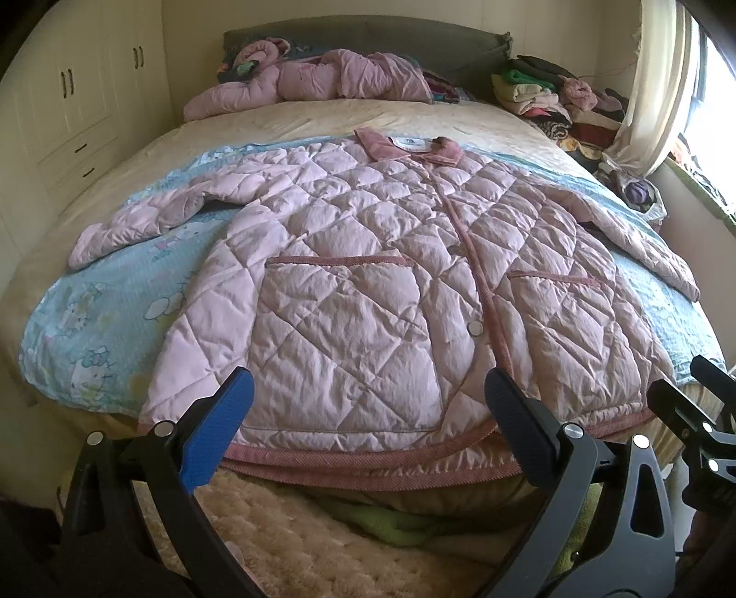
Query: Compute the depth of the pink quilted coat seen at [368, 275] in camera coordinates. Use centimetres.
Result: Estimated at 25.2 centimeters.
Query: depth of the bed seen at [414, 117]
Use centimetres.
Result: 89.8 centimeters, roughly.
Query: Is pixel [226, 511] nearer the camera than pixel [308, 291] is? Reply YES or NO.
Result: YES
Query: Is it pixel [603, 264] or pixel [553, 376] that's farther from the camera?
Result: Farther: pixel [603, 264]
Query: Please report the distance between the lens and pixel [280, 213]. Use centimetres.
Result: The depth is 33.7 centimeters.
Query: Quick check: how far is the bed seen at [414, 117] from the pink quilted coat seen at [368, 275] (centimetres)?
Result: 92.6 centimeters or so.
